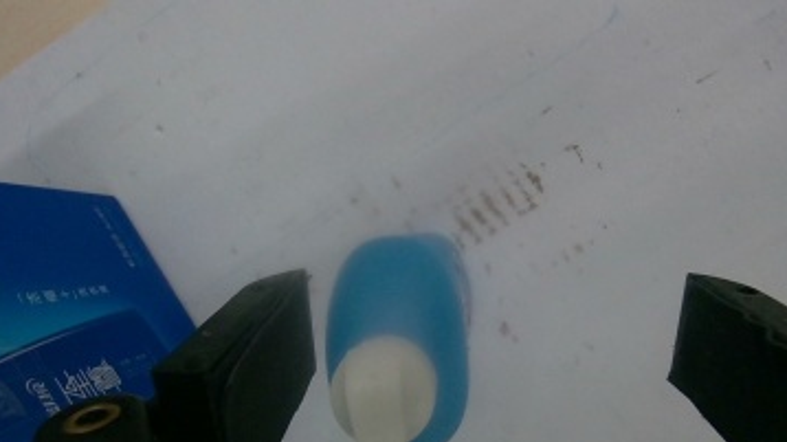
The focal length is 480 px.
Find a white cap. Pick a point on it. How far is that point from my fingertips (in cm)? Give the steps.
Where the fingertips would meet: at (485, 295), depth ~ 11.4 cm
White cap: at (383, 396), depth ~ 13.7 cm
Ahead = object depth - fingertip depth = 13.7 - 11.4 = 2.3 cm
Right of the fingertips ~ -2.7 cm
Down from the fingertips ~ 3.1 cm
Total distance = sqrt(ahead**2 + right**2 + down**2) = sqrt(2.3**2 + (-2.7)**2 + 3.1**2) = 4.7 cm
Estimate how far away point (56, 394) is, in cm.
22.1
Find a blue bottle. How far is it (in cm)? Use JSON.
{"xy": [403, 339], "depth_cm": 15.5}
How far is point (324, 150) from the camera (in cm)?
33.2
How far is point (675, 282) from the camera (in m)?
0.33
